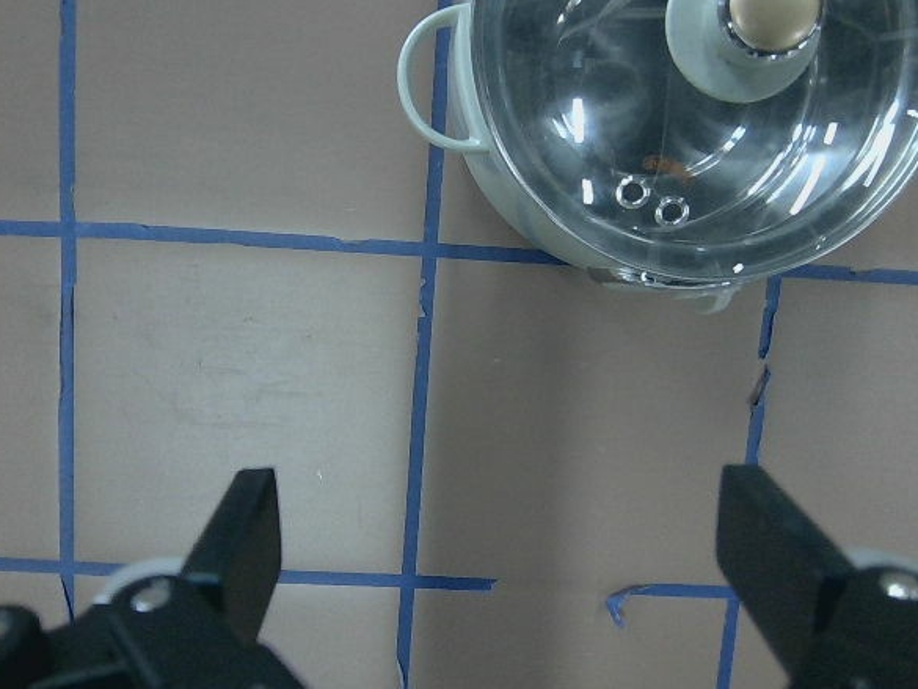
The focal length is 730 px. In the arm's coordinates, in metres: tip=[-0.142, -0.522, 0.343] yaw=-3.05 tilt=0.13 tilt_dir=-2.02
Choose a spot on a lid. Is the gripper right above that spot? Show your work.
Lid: at (653, 146)
Going straight down, the gripper lands at: (440, 319)
Error right in the image ≈ 0.122 m
Error up in the image ≈ 0.105 m
Image right, in the arm's axes = (cos(yaw), sin(yaw)) = (cos(-3.05), sin(-3.05)) = (-0.996, -0.091)
Image up, in the arm's axes = (-sin(yaw), cos(yaw)) = (0.091, -0.996)
Move = error right · image right + error up · image up = 0.122 · (-0.996, -0.091) + 0.105 · (0.091, -0.996) = (-0.112, -0.116) m
New position = tip + move = (-0.142, -0.522) + (-0.112, -0.116) = (-0.254, -0.638) m
Length of the move = √((-0.112)² + (-0.116)²) = 0.161 m
Lined up (within 0.02 m)? 0.161 ≥ 0.02, so no
